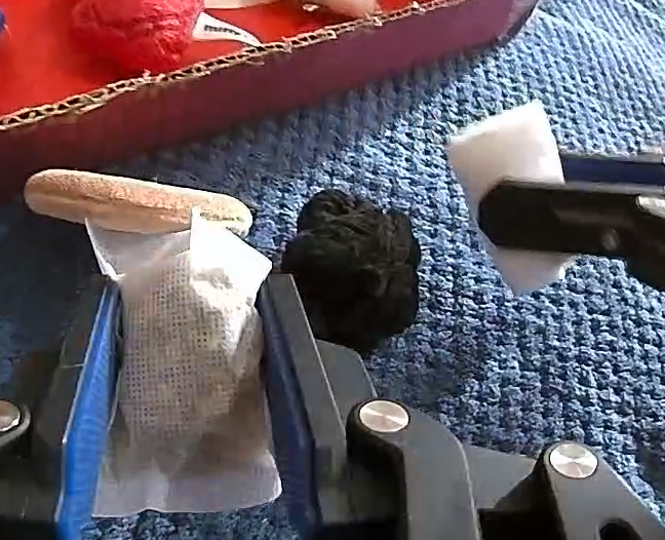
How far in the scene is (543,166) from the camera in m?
0.17

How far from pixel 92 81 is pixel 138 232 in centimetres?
9.4

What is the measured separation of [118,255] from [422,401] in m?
0.09

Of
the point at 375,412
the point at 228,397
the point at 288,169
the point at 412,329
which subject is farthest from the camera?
the point at 288,169

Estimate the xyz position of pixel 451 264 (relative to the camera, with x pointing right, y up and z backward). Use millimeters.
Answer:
(36, 1, -193)

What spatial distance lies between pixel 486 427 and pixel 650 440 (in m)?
0.06

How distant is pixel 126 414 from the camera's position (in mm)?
111

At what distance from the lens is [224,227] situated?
129mm

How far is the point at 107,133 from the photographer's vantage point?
154 millimetres

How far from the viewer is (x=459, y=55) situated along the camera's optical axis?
26.3cm

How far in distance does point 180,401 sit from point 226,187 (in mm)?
90

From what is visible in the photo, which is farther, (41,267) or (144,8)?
(144,8)

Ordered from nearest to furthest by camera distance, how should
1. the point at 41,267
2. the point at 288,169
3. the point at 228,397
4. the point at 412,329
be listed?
the point at 228,397, the point at 41,267, the point at 412,329, the point at 288,169

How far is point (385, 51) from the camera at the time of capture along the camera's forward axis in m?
0.21

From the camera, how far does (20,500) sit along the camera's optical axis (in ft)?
0.22

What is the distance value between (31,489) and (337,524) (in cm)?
3.7

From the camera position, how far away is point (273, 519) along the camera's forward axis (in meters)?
0.14

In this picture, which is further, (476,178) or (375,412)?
(476,178)

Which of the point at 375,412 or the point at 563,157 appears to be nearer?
the point at 375,412

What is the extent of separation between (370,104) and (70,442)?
0.18 m

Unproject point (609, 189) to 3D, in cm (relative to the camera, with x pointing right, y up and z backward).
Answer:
(7.0, 1.6, -14.7)

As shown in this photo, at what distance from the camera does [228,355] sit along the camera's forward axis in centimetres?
11.2

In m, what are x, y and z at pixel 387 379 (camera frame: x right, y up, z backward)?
(0.015, -0.029, -0.164)
